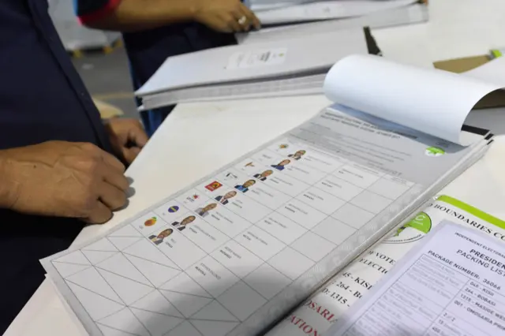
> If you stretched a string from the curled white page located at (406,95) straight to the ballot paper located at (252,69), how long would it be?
28.8 centimeters
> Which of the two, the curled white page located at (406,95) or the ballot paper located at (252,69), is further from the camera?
the ballot paper
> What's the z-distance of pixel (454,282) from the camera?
68.1 centimeters
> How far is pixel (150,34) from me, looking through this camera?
131.7 centimeters
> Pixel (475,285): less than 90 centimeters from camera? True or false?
true
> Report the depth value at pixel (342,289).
69.6 centimeters
